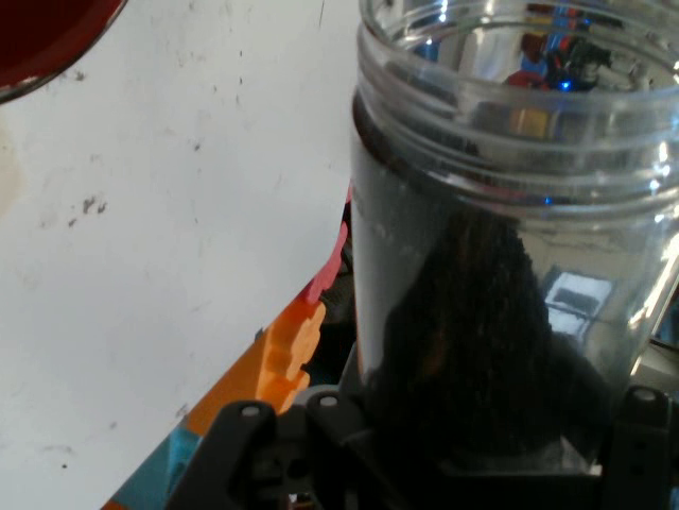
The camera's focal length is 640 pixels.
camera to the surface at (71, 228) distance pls 12 inches
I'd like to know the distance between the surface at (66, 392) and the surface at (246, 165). 8 inches
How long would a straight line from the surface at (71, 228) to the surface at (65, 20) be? 5 inches
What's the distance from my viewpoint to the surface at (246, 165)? 18 inches
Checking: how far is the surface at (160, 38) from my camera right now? 12 inches
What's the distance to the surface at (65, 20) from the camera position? 7 inches
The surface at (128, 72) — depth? 12 inches
